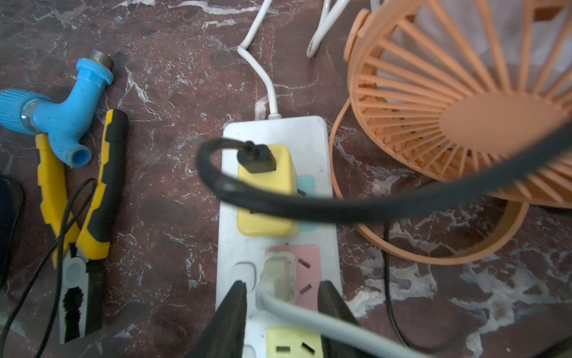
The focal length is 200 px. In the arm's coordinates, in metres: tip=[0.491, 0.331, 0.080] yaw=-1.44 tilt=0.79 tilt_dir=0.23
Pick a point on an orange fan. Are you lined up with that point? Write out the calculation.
Orange fan: at (464, 117)
Going straight down, the gripper lands at: (282, 291)
Gap right in the picture ≈ 0.082 m
Gap up in the picture ≈ 0.069 m
Picture right, in the arm's axes = (cos(yaw), sin(yaw)) = (cos(-1.44), sin(-1.44)) = (0.130, -0.991)
Picture up, in the arm's axes = (-sin(yaw), cos(yaw)) = (0.991, 0.130)
Move = gap right × picture right + gap up × picture up = 0.082 × (0.130, -0.991) + 0.069 × (0.991, 0.130) = (0.079, -0.072) m
Target = tip + move = (0.491, 0.331) + (0.079, -0.072) = (0.570, 0.259) m
Length of the move = √(0.079² + (-0.072)²) = 0.107 m
Lined up (within 0.02 m)? 0.107 ≥ 0.02, so no
